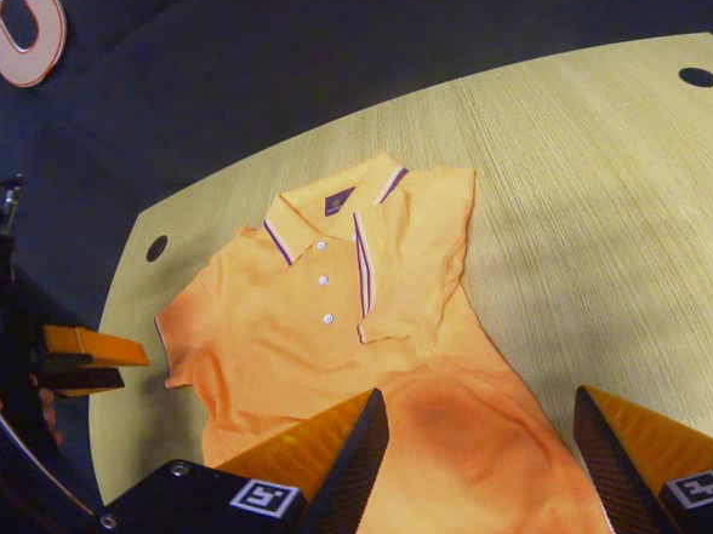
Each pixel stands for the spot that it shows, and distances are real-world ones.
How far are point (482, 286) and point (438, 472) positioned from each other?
16.5 cm

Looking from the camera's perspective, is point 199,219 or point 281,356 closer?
point 281,356

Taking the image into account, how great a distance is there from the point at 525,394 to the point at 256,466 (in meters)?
0.19

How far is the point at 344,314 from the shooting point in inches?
13.43

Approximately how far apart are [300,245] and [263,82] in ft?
0.90

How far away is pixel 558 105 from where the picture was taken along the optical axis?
35.9 centimetres

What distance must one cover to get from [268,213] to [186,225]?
21.6cm

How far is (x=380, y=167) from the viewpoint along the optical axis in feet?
1.37

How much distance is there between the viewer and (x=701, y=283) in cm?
19.9

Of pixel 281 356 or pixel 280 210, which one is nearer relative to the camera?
pixel 281 356

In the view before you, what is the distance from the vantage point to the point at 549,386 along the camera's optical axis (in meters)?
0.23

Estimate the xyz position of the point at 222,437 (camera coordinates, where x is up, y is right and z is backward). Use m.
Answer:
(-0.176, -0.134, -0.315)

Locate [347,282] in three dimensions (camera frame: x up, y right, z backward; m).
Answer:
(-0.016, -0.009, -0.358)

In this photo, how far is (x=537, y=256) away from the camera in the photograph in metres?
0.28

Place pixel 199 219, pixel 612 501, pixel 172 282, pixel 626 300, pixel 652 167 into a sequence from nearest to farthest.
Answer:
pixel 612 501
pixel 626 300
pixel 652 167
pixel 172 282
pixel 199 219

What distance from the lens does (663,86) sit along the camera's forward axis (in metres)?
0.30

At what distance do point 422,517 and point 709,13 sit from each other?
753mm

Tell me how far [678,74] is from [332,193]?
1.536ft

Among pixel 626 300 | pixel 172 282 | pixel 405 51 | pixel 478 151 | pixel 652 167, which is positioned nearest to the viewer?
pixel 626 300

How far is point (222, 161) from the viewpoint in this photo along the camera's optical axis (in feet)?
2.07

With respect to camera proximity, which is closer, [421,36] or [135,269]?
[421,36]

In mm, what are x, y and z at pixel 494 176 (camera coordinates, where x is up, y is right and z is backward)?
(100, 131, -349)

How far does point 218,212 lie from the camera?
1.838 ft
